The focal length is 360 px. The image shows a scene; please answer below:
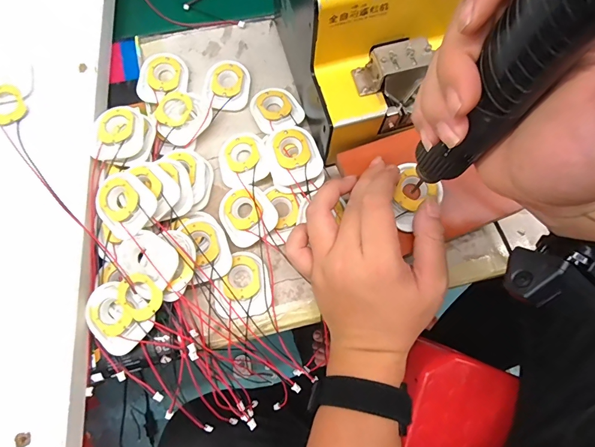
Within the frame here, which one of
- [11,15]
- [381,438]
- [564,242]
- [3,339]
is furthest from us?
[11,15]

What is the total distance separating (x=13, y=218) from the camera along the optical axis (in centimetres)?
31.0

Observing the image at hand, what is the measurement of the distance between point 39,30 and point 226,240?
11.92 inches

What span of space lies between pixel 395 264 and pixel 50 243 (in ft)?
0.943

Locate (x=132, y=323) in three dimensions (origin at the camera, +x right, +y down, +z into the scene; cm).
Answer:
(-13.7, 8.3, 29.6)

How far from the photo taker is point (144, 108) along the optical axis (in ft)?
1.237

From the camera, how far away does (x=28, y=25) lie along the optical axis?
1.227ft

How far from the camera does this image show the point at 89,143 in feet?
1.096

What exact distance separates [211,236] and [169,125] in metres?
0.125

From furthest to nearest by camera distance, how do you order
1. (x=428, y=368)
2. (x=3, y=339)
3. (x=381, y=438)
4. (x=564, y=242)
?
(x=428, y=368), (x=3, y=339), (x=381, y=438), (x=564, y=242)

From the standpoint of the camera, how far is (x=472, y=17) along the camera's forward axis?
143 millimetres

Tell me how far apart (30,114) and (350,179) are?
0.308 m

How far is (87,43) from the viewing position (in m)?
0.362

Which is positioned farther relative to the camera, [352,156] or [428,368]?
[428,368]

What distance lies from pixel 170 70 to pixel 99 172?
137 millimetres

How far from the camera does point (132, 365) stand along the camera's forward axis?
0.301 meters

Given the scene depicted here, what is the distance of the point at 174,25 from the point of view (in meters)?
0.417

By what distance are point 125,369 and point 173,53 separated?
32.0 cm

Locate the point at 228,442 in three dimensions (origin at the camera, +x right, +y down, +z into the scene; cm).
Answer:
(-7.5, 23.8, 38.6)

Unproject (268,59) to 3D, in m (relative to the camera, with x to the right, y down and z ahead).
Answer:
(-0.033, -0.183, 0.397)

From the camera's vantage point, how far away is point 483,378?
0.479m

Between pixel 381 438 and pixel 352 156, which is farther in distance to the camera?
pixel 352 156

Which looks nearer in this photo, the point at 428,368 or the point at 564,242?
the point at 564,242
